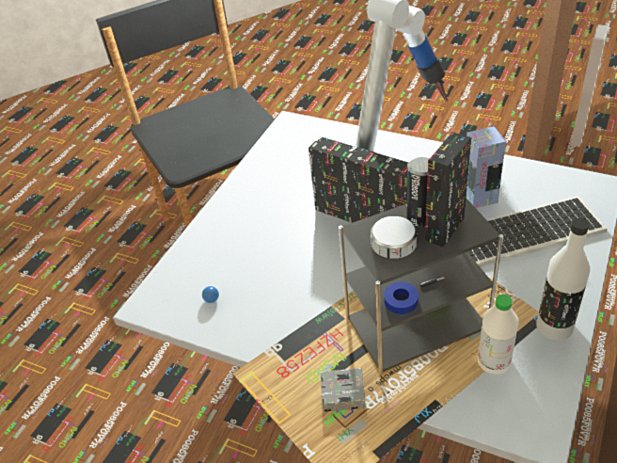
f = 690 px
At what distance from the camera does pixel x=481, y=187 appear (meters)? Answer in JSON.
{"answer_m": 1.69}
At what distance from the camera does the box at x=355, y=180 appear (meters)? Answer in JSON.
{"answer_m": 1.63}
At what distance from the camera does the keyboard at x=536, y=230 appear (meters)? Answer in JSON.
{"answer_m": 1.64}
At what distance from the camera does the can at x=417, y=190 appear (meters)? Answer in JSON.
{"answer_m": 1.24}
